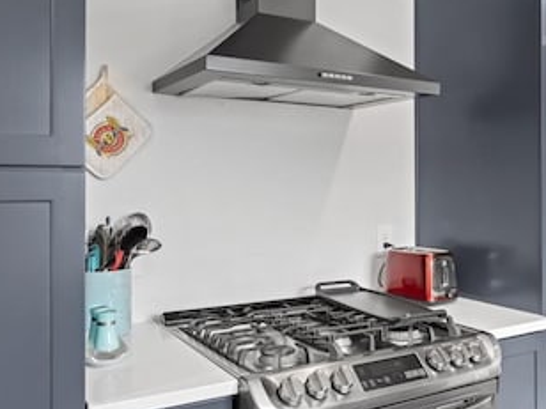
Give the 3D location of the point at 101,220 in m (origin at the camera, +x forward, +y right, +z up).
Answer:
(2.08, -0.55, -0.05)

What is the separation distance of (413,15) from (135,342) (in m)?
1.78

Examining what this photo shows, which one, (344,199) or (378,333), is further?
(344,199)

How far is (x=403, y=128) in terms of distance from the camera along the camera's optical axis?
105 inches

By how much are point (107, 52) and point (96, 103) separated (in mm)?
181

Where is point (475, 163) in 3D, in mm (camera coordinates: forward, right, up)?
(2380, 788, 158)

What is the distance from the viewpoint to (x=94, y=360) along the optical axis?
1.70 m

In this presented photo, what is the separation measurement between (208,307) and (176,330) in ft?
0.85

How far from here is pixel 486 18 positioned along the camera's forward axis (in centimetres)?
231

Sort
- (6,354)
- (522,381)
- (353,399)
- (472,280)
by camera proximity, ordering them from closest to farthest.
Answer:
(6,354) < (353,399) < (522,381) < (472,280)

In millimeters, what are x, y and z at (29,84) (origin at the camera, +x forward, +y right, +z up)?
(1383, -517, 258)

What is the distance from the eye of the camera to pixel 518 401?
2.03m

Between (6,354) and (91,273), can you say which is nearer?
(6,354)

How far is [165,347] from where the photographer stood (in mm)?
1849

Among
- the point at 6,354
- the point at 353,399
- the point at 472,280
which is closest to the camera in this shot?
the point at 6,354

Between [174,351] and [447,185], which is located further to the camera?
[447,185]

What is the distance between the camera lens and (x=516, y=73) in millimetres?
2179

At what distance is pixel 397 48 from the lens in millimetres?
2659

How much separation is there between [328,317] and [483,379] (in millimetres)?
532

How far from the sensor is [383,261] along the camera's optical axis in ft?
8.61

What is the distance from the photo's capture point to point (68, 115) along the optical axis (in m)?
1.41

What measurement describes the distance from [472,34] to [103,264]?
159cm

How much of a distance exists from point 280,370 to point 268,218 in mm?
895
